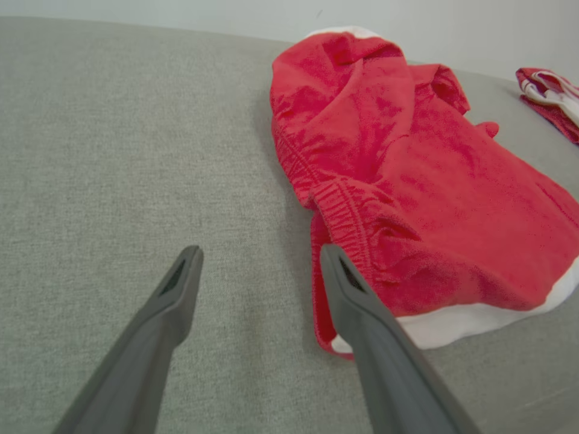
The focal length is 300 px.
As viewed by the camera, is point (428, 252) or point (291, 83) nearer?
point (428, 252)

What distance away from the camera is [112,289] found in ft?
0.432

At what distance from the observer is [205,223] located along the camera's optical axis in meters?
0.165

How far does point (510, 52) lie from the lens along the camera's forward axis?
79.6 cm

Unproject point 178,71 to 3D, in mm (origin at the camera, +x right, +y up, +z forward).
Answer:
(-100, 132, 254)

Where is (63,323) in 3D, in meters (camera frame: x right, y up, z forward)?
(-0.099, -0.047, 0.117)

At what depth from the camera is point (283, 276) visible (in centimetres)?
16.2

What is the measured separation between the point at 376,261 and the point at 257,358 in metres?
0.075

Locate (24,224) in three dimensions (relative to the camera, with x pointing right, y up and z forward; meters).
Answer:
(-0.136, -0.004, 0.134)

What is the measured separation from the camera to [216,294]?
0.146 meters

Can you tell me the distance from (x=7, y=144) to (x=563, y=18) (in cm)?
114.3

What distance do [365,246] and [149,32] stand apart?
1.039ft

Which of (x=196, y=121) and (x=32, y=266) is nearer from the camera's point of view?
(x=32, y=266)

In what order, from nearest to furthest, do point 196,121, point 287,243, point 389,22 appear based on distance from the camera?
point 287,243, point 196,121, point 389,22

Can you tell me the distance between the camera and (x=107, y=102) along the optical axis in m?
0.203

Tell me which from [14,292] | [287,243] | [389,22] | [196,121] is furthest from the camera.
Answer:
[389,22]

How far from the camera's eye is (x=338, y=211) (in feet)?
0.483

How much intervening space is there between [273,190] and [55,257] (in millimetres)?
126

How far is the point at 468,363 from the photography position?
7.09 inches

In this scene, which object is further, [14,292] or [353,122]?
[353,122]

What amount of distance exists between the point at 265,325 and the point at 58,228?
117mm

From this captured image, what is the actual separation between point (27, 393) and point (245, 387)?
8.8cm

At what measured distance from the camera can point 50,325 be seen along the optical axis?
0.115 meters
